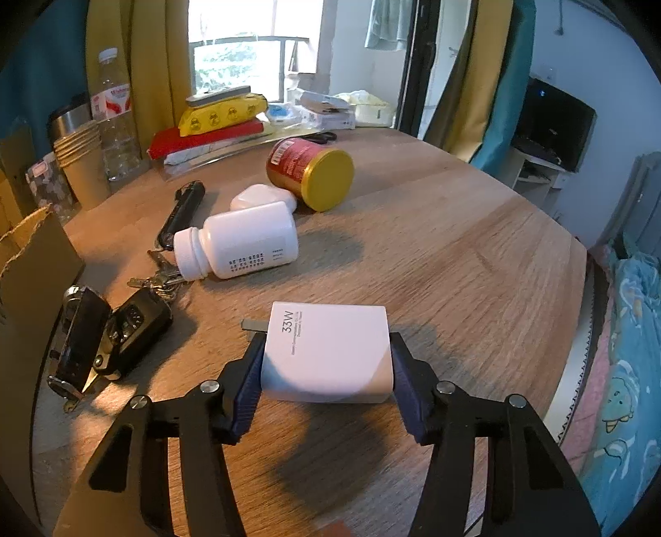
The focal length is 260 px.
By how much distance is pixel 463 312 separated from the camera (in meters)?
0.158

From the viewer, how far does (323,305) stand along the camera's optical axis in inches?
4.87

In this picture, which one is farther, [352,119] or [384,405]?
[352,119]

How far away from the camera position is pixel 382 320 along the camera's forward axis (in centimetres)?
11.8

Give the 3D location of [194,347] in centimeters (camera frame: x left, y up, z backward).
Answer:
(7.9, -4.6, -12.9)

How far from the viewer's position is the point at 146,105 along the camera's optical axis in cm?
28.0

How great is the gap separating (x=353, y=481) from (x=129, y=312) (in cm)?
15.5

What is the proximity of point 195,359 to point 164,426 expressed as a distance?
0.228 ft

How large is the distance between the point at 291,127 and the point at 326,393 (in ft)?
1.301

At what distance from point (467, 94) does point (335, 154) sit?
2.872ft

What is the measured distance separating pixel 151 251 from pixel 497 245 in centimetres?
31.7

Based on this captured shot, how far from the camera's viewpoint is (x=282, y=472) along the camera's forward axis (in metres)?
0.089

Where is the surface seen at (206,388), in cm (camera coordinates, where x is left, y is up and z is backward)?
(4.2, -4.1, -7.3)

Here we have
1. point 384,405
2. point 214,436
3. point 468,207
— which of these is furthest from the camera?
point 468,207

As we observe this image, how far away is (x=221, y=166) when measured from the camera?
29.8cm

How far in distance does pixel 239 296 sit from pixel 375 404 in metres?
0.105

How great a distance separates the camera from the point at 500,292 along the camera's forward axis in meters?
0.171

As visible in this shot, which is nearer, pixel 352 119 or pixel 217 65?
pixel 352 119

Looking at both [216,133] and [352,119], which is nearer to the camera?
[216,133]

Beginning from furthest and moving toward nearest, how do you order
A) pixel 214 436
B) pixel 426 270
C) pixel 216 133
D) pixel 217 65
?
pixel 217 65 → pixel 216 133 → pixel 426 270 → pixel 214 436

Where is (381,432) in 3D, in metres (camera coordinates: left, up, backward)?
(-0.025, -0.080, -0.105)

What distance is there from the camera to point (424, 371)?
0.087 metres

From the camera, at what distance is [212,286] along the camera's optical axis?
16.1 centimetres
